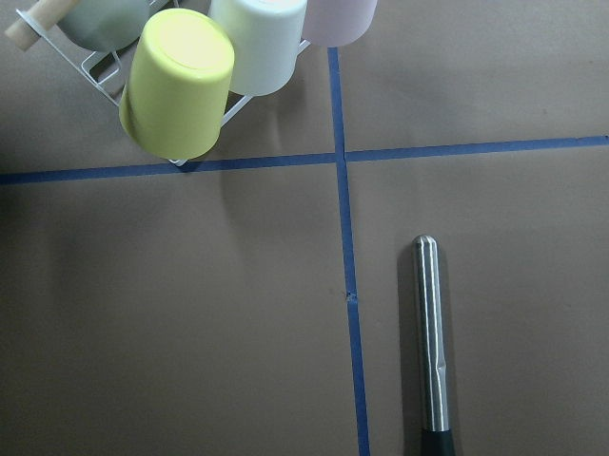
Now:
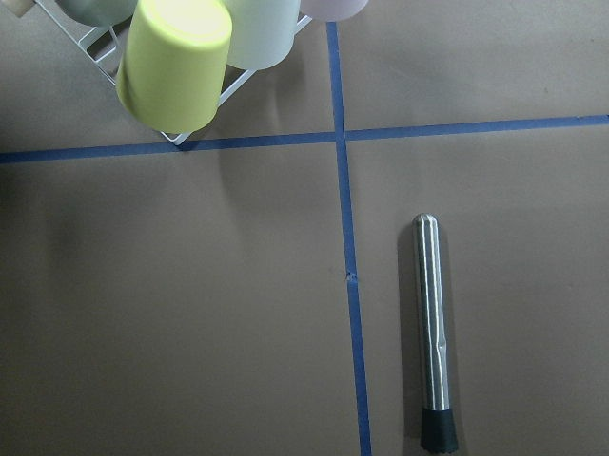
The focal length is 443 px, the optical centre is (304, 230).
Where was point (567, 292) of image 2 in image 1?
[566, 312]
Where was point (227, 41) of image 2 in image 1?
[230, 72]
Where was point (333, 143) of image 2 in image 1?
[334, 164]
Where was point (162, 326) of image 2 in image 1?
[163, 346]
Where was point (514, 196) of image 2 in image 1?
[513, 217]
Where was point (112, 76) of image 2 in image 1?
[115, 98]
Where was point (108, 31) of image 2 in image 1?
[110, 53]
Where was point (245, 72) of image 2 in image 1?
[246, 96]
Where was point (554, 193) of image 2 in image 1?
[553, 214]
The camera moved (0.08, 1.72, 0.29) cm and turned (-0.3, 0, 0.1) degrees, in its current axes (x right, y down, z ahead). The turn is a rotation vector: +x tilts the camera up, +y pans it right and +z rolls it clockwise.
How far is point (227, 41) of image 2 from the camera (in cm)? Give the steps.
Same point in image 1: (230, 72)
Lens distortion: small
With the camera's turn undone = (230, 72) rotated by (0.3, 0, -0.1) degrees = (230, 70)
Shift in y = 70 - 41 = 29 px
Pixels from centre = 70 - 230 = -160 px
Depth = (focal length * move down - pixels from centre * move ahead) / shift = (443 * 1.72 - (-160) * 0.29) / 29 = (761.96 - (-46.4)) / 29 = 808.36 / 29 = 27.9 cm
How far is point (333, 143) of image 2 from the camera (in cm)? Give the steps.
Same point in image 1: (334, 164)
Lens distortion: small
With the camera's turn undone = (334, 164) rotated by (0.3, 0, -0.1) degrees = (334, 162)
Shift in y = 162 - 143 = 19 px
Pixels from centre = 162 - 230 = -68 px
Depth = (focal length * move down - pixels from centre * move ahead) / shift = (443 * 1.72 - (-68) * 0.29) / 19 = (761.96 - (-19.72)) / 19 = 781.68 / 19 = 41.1 cm
